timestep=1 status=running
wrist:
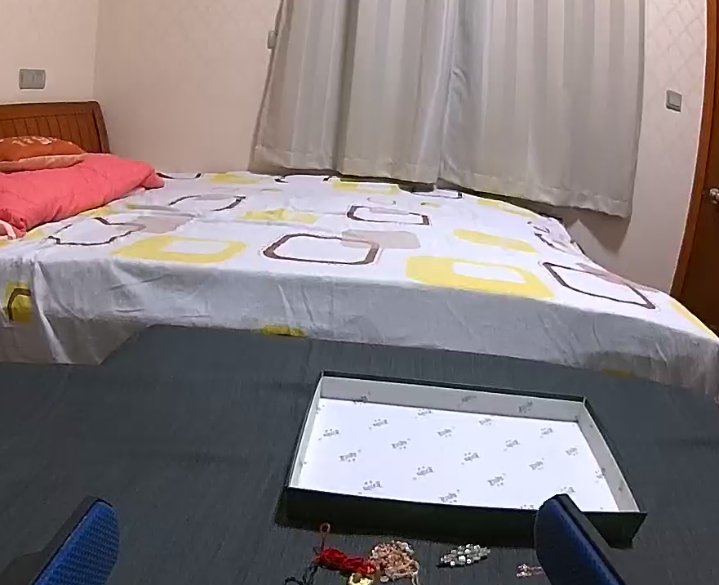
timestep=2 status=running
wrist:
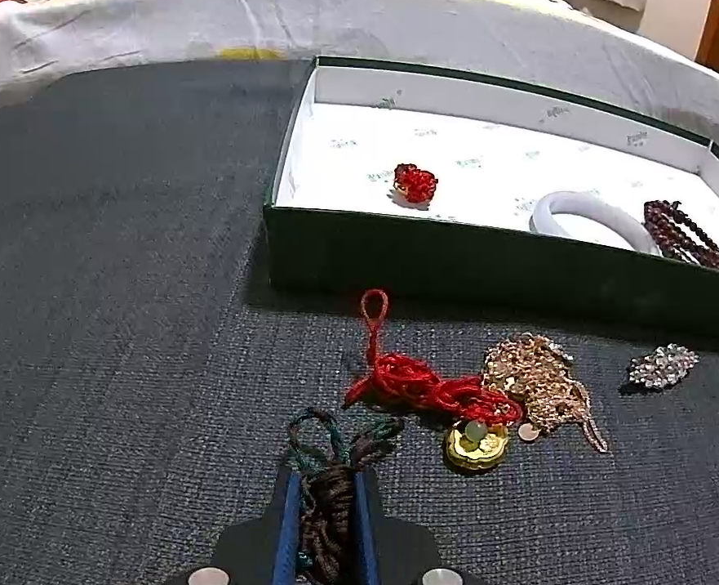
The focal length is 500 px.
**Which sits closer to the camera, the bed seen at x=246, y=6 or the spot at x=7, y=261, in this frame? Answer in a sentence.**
The spot at x=7, y=261 is in front.

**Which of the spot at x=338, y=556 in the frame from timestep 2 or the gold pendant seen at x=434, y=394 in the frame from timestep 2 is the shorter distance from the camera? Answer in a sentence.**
The spot at x=338, y=556 in the frame from timestep 2 is the nearer one.

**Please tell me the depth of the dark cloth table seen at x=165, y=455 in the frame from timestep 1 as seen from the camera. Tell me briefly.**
1.5 feet.

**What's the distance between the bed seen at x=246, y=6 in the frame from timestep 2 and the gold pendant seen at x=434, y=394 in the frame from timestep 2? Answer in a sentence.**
My estimate is 1.7 feet.

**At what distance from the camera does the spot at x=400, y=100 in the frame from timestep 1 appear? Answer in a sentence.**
It's 6.5 feet away.

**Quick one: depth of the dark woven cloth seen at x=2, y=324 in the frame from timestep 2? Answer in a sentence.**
I'd say 0.5 feet.

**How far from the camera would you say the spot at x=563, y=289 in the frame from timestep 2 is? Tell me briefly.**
Roughly 0.6 feet from the viewpoint.

